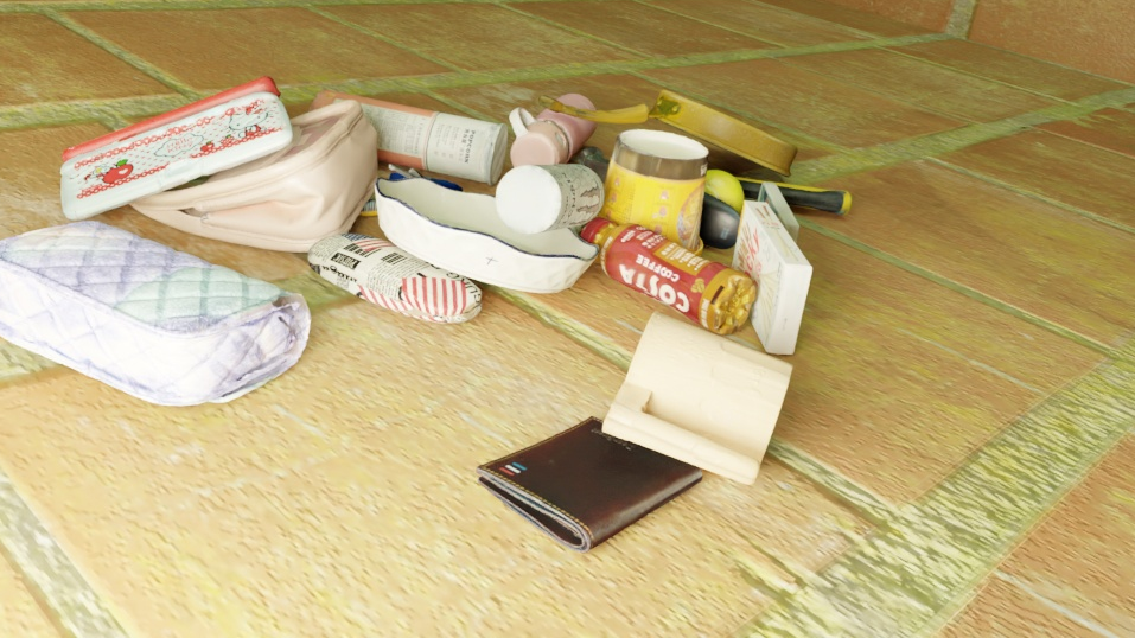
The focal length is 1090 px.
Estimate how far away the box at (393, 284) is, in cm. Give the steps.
Edge pixels: (314, 244), (475, 315)
Real span: about 14.7 cm
Span in pixels = sqrt((475 - 314)^2 + (315 - 244)^2) = 176 px
Distance = focal length * real span / span in pixels = 1090 * 14.7 / 176 = 91.0 cm
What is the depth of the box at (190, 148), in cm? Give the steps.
Edge pixels: (60, 191), (285, 109)
Real span: about 21.6 cm
Span in pixels = sqrt((285 - 60)^2 + (191 - 109)^2) = 239 px
Distance = focal length * real span / span in pixels = 1090 * 21.6 / 239 = 98.5 cm
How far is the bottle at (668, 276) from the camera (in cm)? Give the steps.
Edge pixels: (579, 234), (750, 312)
Real span: about 17.2 cm
Span in pixels = sqrt((750 - 579)^2 + (312 - 234)^2) = 188 px
Distance = focal length * real span / span in pixels = 1090 * 17.2 / 188 = 99.7 cm
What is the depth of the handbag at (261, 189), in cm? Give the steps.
Edge pixels: (149, 218), (361, 105)
Real span: about 22.7 cm
Span in pixels = sqrt((361 - 149)^2 + (218 - 105)^2) = 240 px
Distance = focal length * real span / span in pixels = 1090 * 22.7 / 240 = 103.1 cm
